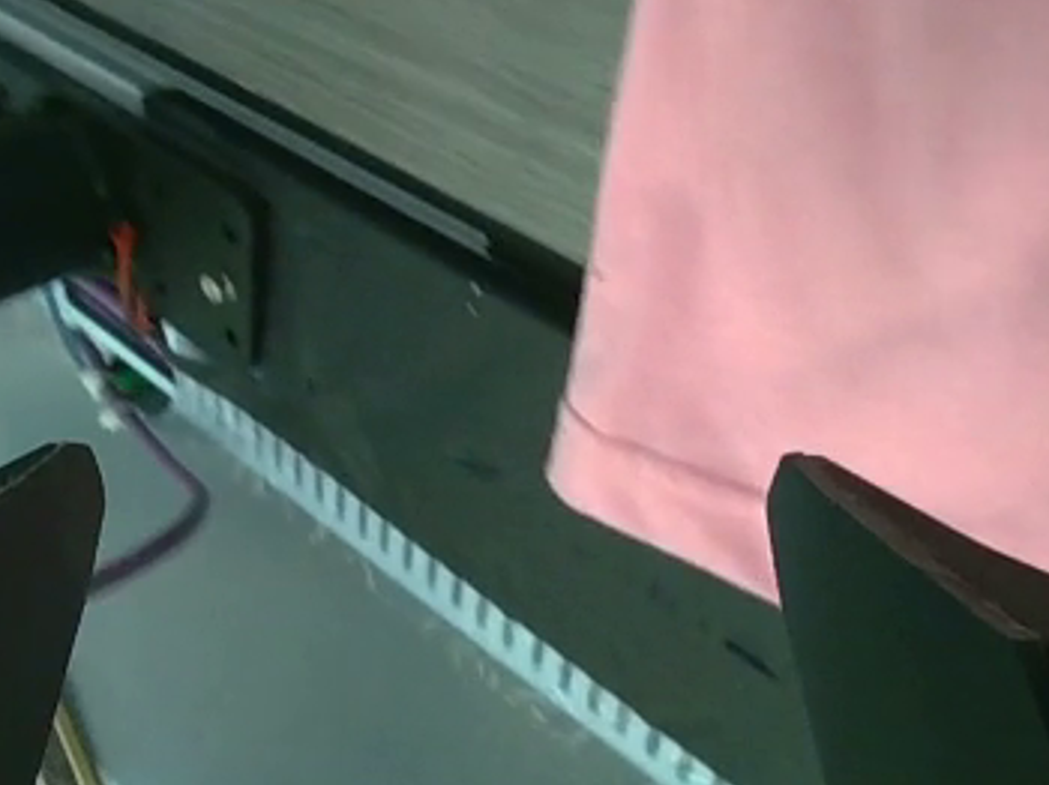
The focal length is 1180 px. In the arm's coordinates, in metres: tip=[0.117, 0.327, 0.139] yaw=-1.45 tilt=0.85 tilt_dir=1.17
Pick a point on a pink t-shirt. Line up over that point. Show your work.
Pink t-shirt: pixel (1005, 169)
Where the gripper would land: (887, 218)
Gap right in the image ≈ 0.019 m
Gap up in the image ≈ 0.016 m
Image right, in the arm's axes = (cos(yaw), sin(yaw)) = (cos(-1.45), sin(-1.45)) = (0.121, -0.993)
Image up, in the arm's axes = (-sin(yaw), cos(yaw)) = (0.993, 0.121)
Move = gap right * image right + gap up * image up = 0.019 * (0.121, -0.993) + 0.016 * (0.993, 0.121) = (0.018, -0.017) m
New position = tip + move = (0.117, 0.327) + (0.018, -0.017) = (0.135, 0.310) m
Length of the move = sqrt(0.018^2 + (-0.017)^2) = 0.025 m
Already lined up (within 0.02 m)? 0.025 >= 0.02, so no
